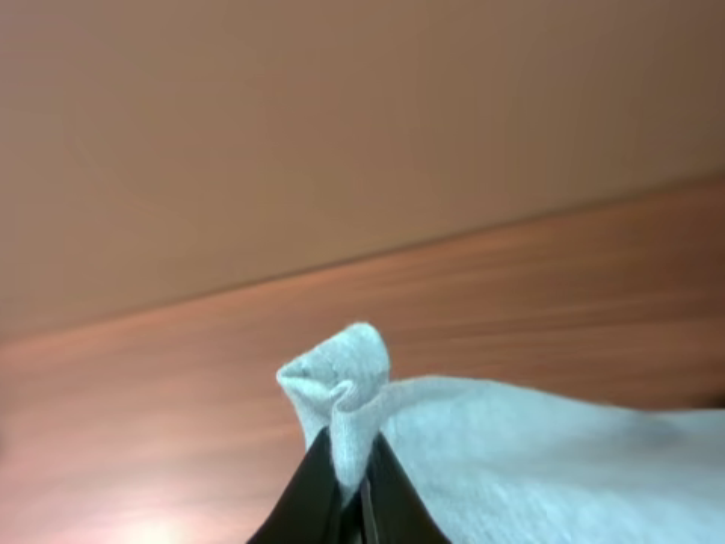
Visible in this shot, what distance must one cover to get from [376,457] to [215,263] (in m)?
0.442

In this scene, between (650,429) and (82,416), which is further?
(82,416)

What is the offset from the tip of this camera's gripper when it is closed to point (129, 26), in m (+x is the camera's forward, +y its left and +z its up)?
(0.198, 0.140, 0.185)

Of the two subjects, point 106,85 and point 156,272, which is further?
point 156,272

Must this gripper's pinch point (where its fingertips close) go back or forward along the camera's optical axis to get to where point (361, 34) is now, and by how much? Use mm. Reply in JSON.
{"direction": "forward", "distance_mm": 216}

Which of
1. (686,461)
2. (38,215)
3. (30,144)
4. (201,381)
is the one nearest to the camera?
(686,461)

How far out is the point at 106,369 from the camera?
52.2 centimetres

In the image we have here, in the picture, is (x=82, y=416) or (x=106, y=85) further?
(x=82, y=416)

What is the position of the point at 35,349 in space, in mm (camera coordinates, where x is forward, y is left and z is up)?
(574, 393, -94)

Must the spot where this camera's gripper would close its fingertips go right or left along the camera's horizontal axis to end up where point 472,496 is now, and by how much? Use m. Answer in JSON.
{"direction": "right", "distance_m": 0.081}

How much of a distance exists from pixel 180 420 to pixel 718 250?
493 mm

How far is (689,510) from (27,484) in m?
0.550

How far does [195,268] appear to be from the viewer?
49.2 cm

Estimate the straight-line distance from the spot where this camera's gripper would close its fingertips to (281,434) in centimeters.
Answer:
34.9

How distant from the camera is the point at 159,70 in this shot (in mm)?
318

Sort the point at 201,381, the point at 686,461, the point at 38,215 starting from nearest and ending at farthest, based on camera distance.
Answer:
the point at 686,461 < the point at 38,215 < the point at 201,381

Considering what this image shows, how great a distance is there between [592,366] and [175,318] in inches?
16.32

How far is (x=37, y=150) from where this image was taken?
36.0 cm

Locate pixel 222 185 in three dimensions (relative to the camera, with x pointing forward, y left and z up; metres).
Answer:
(0.405, 0.117, 0.072)

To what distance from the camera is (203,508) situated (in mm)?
401

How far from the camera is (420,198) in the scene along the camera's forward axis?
1.437 ft

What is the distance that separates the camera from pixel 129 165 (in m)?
0.379

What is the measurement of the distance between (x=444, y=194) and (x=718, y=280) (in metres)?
0.227

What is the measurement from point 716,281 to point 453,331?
20.9 centimetres

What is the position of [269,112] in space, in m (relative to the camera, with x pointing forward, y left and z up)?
(0.351, 0.067, 0.115)

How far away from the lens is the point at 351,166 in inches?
15.80

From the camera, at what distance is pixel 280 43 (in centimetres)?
31.0
